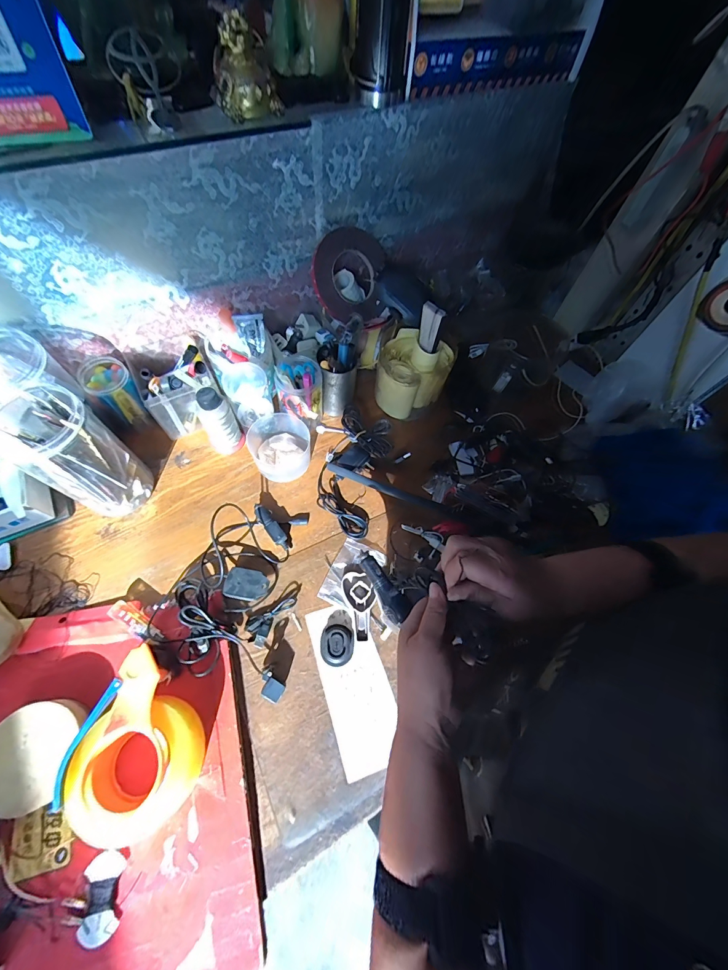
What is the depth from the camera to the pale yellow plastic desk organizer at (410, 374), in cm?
63.2
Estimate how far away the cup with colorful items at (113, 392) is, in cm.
55.5
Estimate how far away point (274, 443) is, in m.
0.560
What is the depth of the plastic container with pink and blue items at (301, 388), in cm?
59.2
